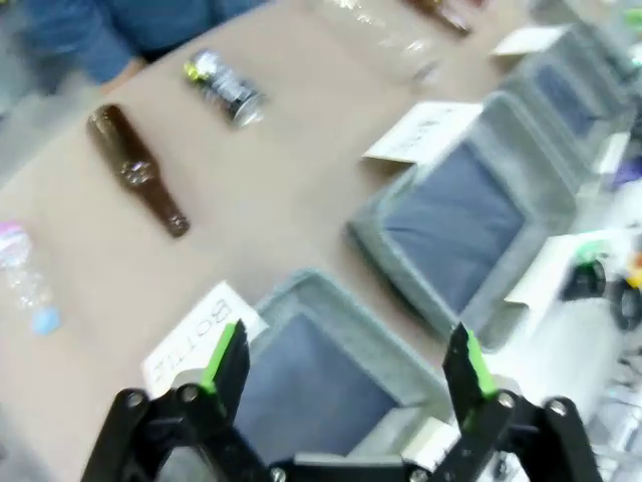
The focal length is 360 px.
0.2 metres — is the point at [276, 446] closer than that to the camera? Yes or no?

no

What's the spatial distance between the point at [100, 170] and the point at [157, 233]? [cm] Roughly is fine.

approximately 12 centimetres

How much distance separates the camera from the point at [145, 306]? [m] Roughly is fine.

approximately 0.36 metres

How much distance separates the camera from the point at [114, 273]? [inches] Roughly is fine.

approximately 14 inches

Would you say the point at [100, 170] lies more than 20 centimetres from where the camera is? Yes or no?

yes

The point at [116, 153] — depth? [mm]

approximately 358 millimetres

